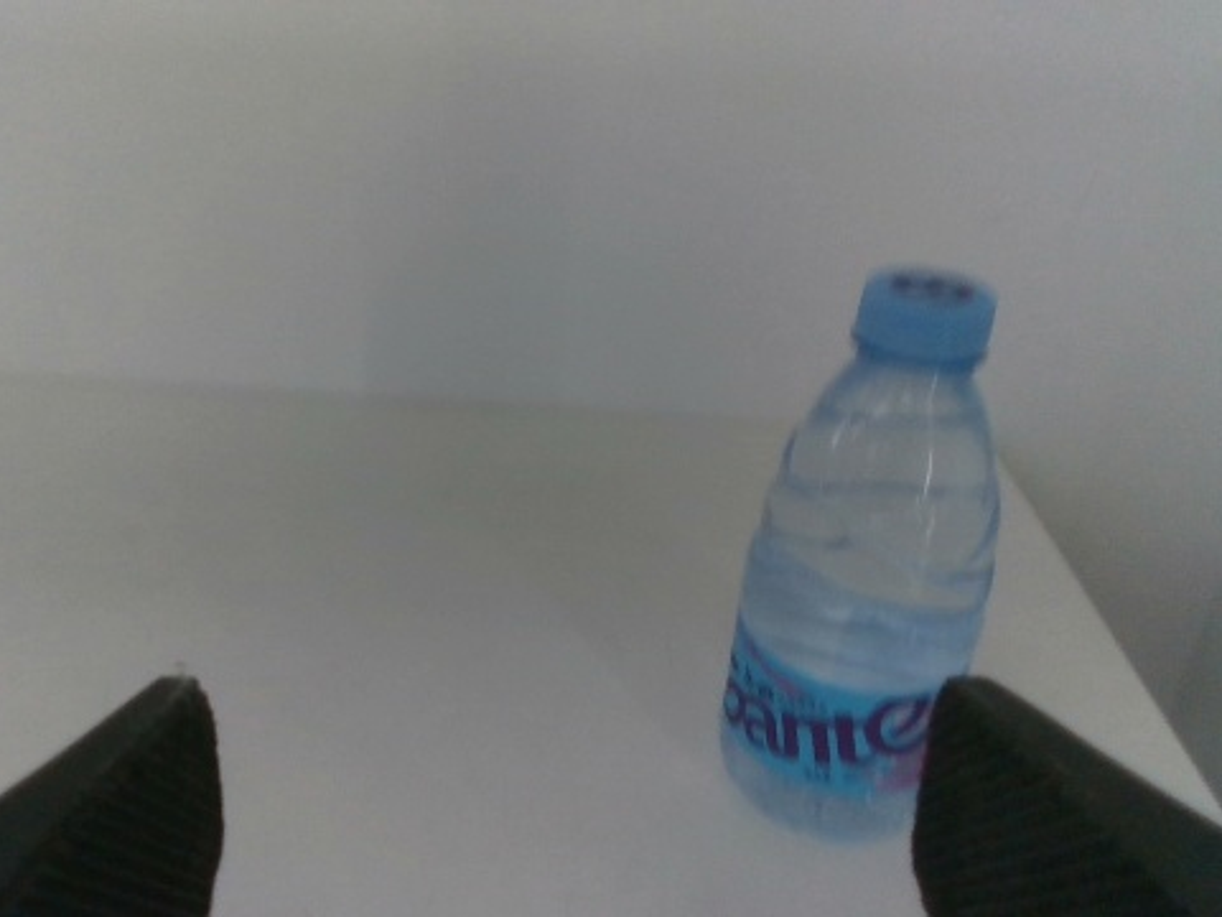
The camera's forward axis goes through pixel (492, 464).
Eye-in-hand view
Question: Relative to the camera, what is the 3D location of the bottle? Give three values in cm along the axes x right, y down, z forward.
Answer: (10.1, 1.9, 30.4)

